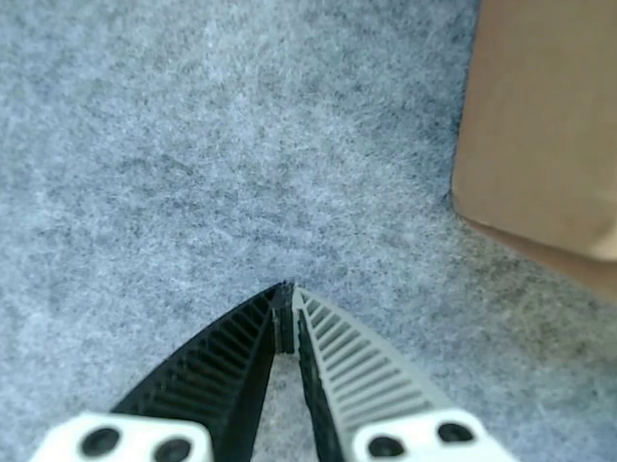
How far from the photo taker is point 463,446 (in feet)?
0.231

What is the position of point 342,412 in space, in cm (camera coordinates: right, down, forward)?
(0.6, 3.2, 8.0)

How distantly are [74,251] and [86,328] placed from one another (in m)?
0.020

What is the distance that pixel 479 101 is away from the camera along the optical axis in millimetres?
93

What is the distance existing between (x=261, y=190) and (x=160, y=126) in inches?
1.05

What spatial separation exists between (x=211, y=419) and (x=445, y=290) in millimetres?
62

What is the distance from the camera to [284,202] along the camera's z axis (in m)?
0.105

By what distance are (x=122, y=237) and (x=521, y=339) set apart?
0.101 m

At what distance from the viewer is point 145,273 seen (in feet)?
0.355

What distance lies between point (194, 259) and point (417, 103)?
2.52 inches

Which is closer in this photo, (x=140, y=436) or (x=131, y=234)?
(x=140, y=436)

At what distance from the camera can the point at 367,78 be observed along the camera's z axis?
0.100m

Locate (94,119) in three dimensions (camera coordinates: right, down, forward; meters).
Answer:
(-0.048, -0.025, 0.099)

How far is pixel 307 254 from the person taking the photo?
0.352 ft

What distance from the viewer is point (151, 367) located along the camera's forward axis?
0.372 ft

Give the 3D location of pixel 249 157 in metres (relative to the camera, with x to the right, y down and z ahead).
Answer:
(-0.014, -0.017, 0.103)

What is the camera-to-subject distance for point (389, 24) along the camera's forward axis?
98mm

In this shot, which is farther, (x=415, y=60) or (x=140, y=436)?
(x=415, y=60)

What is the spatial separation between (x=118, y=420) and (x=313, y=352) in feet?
0.130

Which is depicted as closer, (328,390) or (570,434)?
(328,390)

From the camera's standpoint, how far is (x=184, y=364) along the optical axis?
3.49 inches
